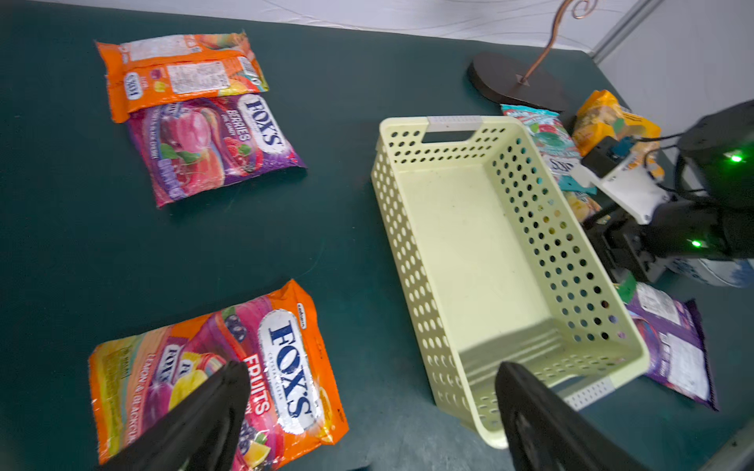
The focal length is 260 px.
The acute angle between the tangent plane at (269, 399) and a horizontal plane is 17°.
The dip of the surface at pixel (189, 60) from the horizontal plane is 8°.
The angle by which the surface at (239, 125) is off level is 9°.
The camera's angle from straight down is 27°.
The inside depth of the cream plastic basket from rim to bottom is 8 cm.
